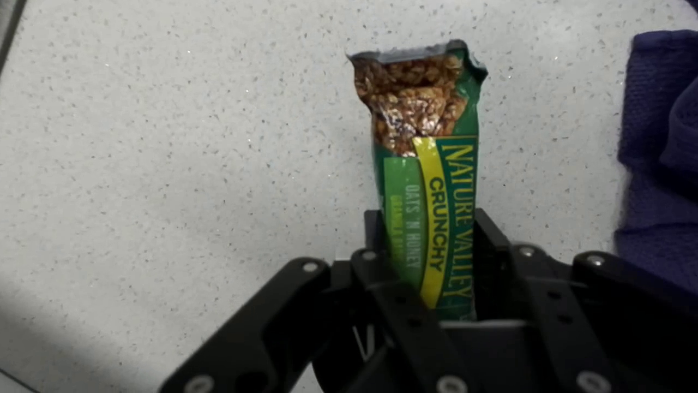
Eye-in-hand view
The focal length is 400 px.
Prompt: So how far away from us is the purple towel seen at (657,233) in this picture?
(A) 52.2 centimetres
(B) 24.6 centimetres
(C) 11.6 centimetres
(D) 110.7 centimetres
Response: B

